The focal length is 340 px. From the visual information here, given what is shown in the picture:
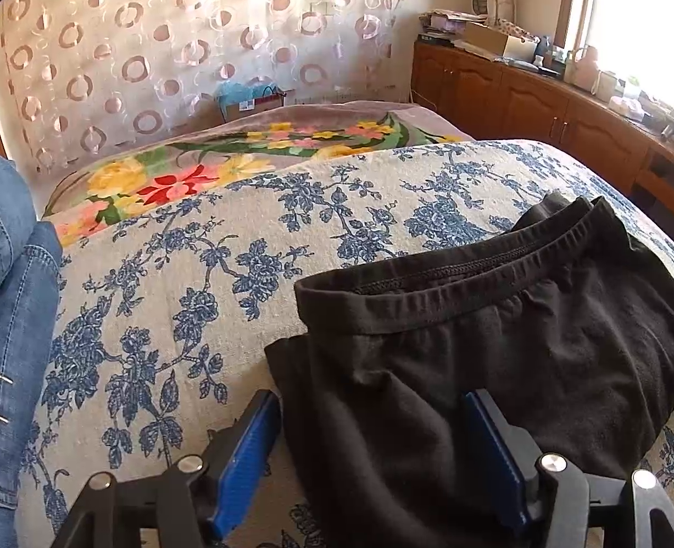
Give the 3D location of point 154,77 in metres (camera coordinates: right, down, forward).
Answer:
(-0.956, -1.022, 1.329)

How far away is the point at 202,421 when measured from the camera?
11.7 centimetres

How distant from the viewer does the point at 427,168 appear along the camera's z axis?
0.25 meters

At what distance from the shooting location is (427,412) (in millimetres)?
98

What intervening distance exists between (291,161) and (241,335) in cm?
80.0

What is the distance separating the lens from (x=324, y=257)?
0.18 m

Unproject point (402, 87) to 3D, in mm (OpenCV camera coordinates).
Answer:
(377, -1192, 1878)

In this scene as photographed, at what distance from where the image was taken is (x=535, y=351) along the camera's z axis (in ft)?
0.36

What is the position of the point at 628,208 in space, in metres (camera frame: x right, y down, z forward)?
(0.287, -0.077, 0.241)

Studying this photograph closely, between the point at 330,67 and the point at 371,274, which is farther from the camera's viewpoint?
the point at 330,67

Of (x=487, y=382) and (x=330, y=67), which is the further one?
(x=330, y=67)

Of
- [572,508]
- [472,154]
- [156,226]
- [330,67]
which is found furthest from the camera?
[330,67]

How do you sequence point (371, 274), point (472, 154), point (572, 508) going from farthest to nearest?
point (472, 154) > point (371, 274) > point (572, 508)

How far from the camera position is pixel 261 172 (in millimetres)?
835

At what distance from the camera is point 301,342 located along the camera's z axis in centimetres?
13.6

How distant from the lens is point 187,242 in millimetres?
196

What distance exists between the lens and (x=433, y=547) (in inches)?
2.79

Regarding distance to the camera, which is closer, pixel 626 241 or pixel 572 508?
pixel 572 508

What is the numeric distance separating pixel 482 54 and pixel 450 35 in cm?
32.3

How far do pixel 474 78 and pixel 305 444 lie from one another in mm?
1818

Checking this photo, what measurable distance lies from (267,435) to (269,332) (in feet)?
0.18

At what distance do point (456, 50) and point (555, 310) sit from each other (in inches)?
74.93

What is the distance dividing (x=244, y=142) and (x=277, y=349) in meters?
0.98
